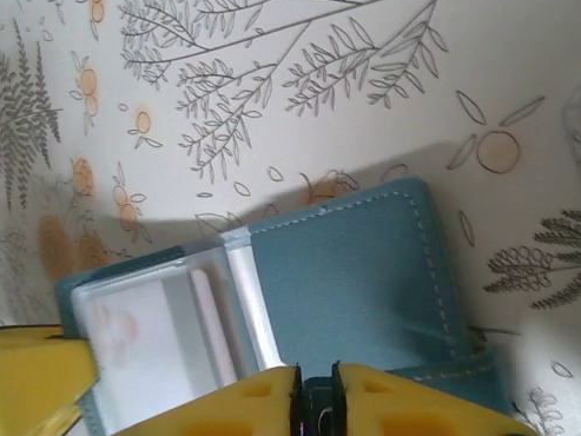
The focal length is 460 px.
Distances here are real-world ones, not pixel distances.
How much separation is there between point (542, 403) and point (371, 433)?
0.06m

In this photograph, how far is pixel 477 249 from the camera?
10.4 centimetres

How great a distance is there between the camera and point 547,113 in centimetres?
9.0

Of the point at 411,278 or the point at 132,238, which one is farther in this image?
the point at 132,238

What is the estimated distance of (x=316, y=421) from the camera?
9.1cm

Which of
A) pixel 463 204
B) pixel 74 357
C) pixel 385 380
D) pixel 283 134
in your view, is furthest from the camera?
pixel 74 357

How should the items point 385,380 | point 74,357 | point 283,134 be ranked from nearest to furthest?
1. point 385,380
2. point 283,134
3. point 74,357

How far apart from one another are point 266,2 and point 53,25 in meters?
0.13

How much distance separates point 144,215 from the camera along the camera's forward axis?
189mm

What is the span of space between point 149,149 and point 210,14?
5.8cm

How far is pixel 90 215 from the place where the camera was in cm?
21.8

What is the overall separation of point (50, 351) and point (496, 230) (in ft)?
0.51

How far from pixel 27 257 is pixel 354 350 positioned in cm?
23.0

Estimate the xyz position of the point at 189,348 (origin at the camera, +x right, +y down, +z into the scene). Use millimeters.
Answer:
(-35, 45, 162)

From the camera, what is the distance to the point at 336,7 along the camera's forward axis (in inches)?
4.60

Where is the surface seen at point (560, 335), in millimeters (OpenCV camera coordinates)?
(57, 25, 95)

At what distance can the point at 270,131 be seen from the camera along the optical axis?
0.453 feet

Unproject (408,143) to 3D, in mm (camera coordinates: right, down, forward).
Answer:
(29, -18, 110)

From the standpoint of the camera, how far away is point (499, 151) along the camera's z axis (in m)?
0.10

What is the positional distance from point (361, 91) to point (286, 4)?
1.37 inches

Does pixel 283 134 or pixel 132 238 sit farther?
pixel 132 238

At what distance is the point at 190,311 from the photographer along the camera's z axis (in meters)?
0.16
